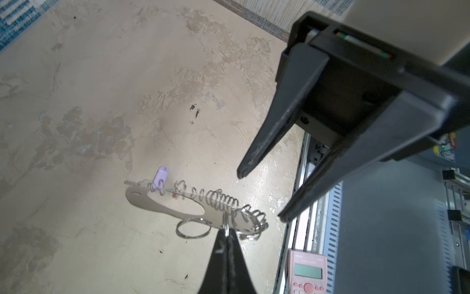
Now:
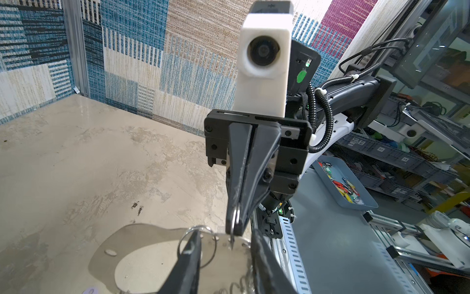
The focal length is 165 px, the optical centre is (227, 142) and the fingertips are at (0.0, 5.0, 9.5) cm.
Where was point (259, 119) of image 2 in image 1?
[412, 72]
